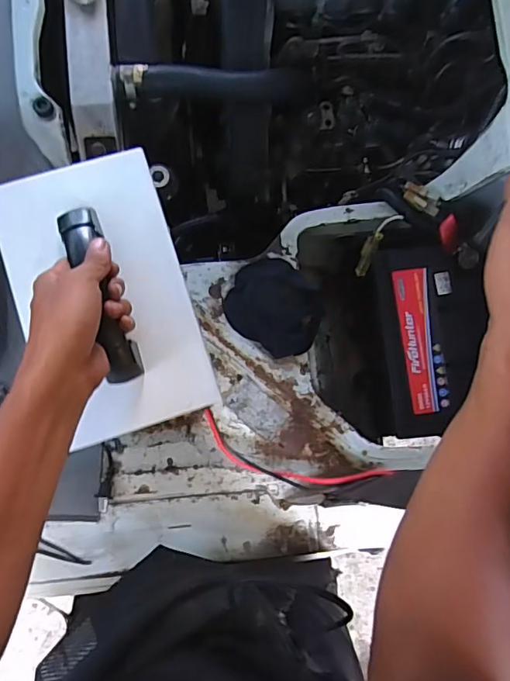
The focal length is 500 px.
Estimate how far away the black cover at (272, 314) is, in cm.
72.7
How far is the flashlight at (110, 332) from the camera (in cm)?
48.1
